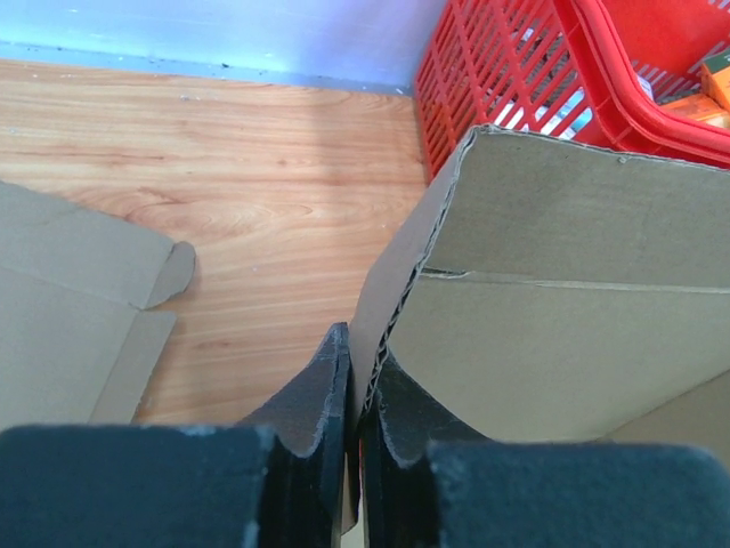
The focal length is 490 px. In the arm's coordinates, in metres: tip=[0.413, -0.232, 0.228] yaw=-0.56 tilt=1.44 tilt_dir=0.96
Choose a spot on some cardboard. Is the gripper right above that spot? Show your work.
Cardboard: at (16, 280)
Going straight down, the gripper lands at: (240, 463)
Offset right in the picture ≈ -0.162 m
Offset up in the picture ≈ 0.102 m
Picture right, in the arm's axes = (cos(yaw), sin(yaw)) = (cos(-0.56), sin(-0.56)) = (0.847, -0.531)
Picture up, in the arm's axes = (-sin(yaw), cos(yaw)) = (0.531, 0.847)
Move = offset right * picture right + offset up * picture up = -0.162 * (0.847, -0.531) + 0.102 * (0.531, 0.847) = (-0.083, 0.172) m
Goal = tip + move = (0.413, -0.232) + (-0.083, 0.172) = (0.330, -0.060) m
Length of the move = sqrt((-0.083)^2 + 0.172^2) = 0.191 m
Lined up (within 0.02 m)? 0.191 >= 0.02, so no
